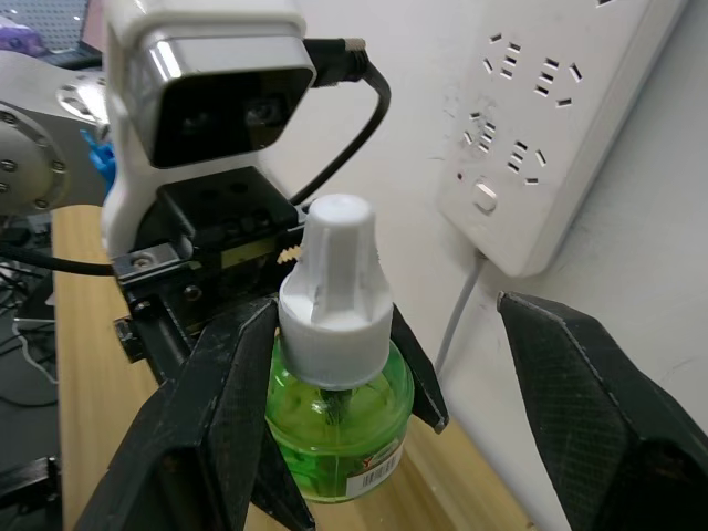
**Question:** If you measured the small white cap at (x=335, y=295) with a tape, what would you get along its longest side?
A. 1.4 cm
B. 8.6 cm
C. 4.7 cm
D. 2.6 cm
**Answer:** C. 4.7 cm

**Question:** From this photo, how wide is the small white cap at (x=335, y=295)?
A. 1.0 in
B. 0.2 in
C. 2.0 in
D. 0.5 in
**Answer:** A. 1.0 in

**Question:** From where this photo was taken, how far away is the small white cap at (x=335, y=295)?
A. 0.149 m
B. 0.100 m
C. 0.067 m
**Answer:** B. 0.100 m

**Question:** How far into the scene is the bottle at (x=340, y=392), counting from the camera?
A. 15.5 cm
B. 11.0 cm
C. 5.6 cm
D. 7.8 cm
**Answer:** B. 11.0 cm

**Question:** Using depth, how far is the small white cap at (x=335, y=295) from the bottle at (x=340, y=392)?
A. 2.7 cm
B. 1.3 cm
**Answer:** A. 2.7 cm

